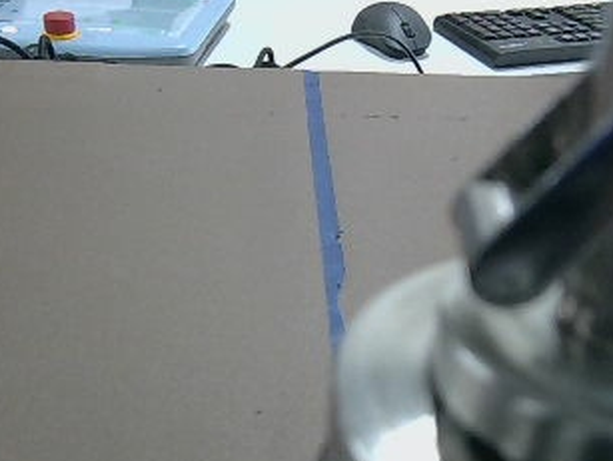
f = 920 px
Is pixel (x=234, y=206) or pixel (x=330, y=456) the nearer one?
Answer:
Pixel (x=330, y=456).
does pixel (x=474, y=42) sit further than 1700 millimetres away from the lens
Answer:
No.
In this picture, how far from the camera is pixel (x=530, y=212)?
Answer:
Roughly 69 millimetres.
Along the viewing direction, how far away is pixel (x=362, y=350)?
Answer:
Roughly 85 millimetres.
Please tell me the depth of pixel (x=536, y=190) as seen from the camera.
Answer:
Roughly 69 millimetres.
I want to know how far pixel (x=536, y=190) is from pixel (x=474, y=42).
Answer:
Roughly 950 millimetres.
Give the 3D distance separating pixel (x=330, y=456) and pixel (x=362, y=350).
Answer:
Roughly 10 millimetres.
